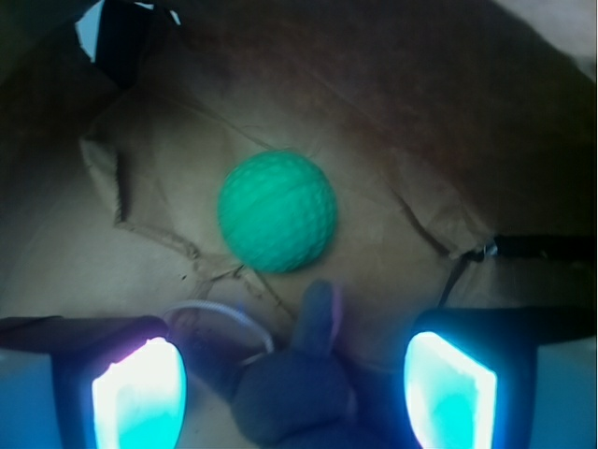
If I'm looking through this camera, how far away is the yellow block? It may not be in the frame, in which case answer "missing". missing
Find out if the green ball is farther than 2.4 in from the camera
Write 1 for yes and 0 for no. It may not be in the frame, in which case answer "missing". 1
Find the distance between the spot at (x=274, y=96) and the camera. 4.7 in
